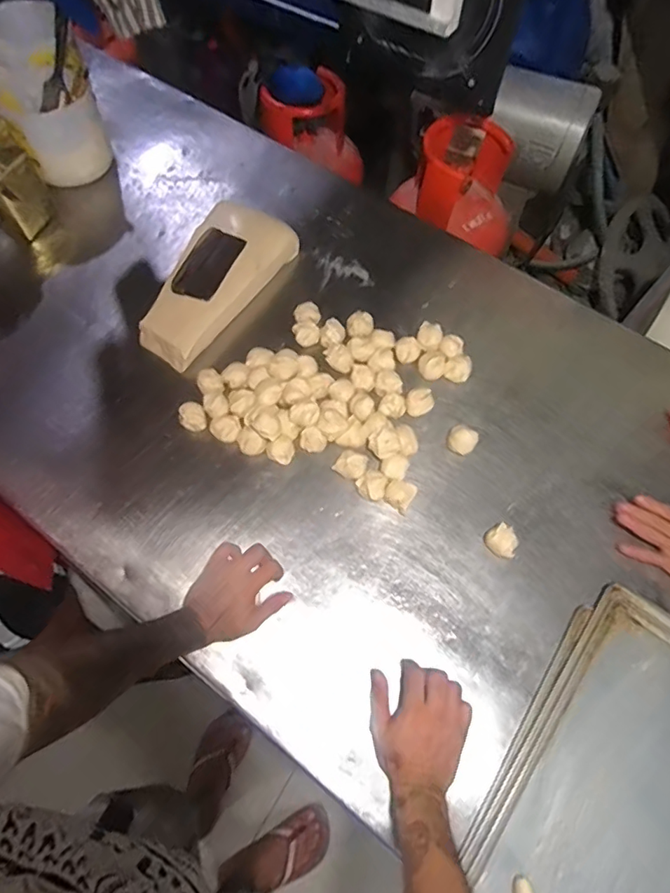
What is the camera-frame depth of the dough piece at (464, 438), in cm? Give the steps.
Opposite edges: (446, 440), (478, 440)
True size parallel to the image plane ~ 4.9 cm
Size in the image = 478 - 446 = 32 px
Focal length ~ 510 px
Distance from the camera = focal length * true size / size in the image = 510 * 4.9 / 32 = 78.1 cm
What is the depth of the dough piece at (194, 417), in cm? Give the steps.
Opposite edges: (193, 401), (193, 432)
True size parallel to the image plane ~ 4.9 cm
Size in the image = 432 - 401 = 31 px
Distance from the camera = focal length * true size / size in the image = 510 * 4.9 / 31 = 80.6 cm
